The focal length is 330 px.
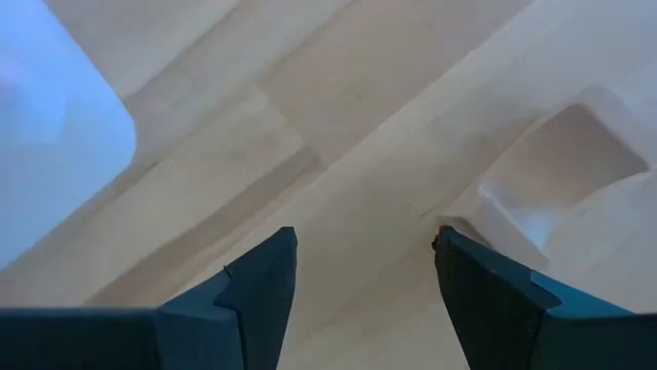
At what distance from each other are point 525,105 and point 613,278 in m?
0.073

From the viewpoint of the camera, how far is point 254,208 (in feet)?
0.426

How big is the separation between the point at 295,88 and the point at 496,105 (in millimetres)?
81

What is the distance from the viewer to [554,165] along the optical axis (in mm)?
127

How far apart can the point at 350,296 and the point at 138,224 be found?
0.288 feet

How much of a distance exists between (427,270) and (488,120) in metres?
0.064

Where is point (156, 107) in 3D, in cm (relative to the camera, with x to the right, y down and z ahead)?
(-7.2, -3.3, 13.5)

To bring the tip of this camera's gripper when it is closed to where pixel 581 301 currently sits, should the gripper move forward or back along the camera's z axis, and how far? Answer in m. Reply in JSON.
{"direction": "back", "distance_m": 0.048}

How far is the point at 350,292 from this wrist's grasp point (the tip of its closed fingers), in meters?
0.026

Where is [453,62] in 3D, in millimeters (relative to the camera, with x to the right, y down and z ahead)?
(50, -52, 135)

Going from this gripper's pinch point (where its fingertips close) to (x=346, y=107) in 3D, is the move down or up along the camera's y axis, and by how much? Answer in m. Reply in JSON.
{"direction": "up", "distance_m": 0.052}

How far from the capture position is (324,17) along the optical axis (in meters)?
0.138

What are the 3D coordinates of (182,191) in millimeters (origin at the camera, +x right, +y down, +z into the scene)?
(-59, 1, 131)

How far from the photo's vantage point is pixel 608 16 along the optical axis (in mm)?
136

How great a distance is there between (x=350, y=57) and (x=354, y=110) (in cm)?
2.3

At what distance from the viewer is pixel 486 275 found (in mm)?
74

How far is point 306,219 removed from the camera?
12.9 centimetres

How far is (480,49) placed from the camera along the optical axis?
135 mm

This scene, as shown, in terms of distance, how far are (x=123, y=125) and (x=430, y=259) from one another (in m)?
0.133

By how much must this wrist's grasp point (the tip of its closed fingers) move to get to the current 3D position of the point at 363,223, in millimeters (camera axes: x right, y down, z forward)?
(2, -6, 19)

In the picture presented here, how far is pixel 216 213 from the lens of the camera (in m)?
0.130

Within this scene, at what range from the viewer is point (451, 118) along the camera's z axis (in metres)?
0.132
